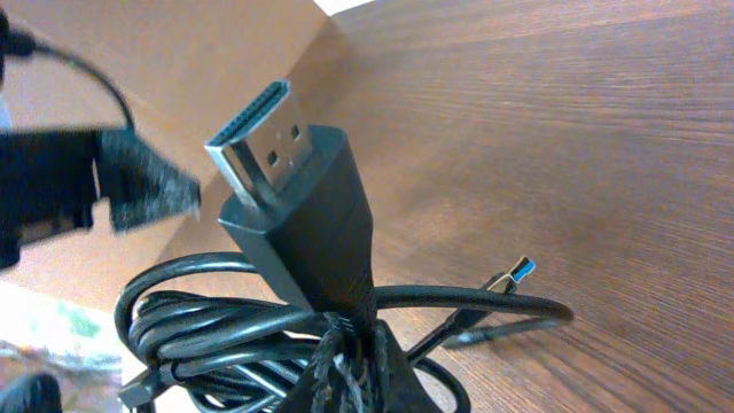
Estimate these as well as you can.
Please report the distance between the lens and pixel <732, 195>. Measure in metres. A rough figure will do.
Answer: Roughly 0.20 m.
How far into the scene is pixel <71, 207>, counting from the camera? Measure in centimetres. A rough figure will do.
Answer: Roughly 22 cm.
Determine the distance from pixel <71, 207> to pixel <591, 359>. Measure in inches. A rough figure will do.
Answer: Roughly 12 in.
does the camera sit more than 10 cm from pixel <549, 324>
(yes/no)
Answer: Yes.
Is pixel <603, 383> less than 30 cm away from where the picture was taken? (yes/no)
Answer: Yes.
